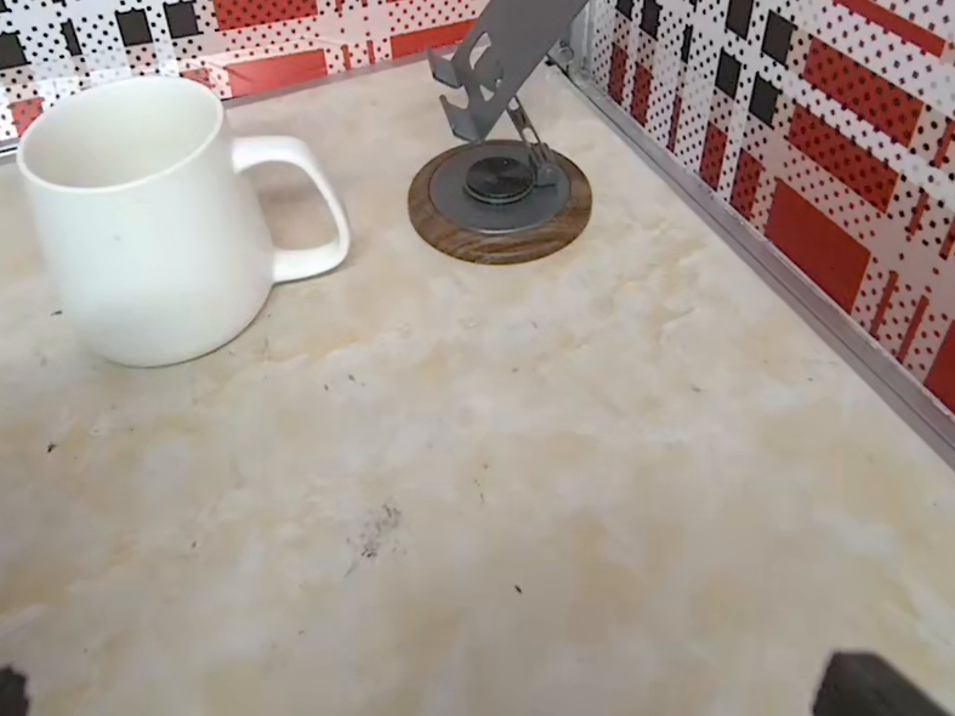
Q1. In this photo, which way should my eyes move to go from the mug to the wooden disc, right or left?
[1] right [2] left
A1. 1

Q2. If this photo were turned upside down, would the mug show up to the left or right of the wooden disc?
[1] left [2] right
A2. 2

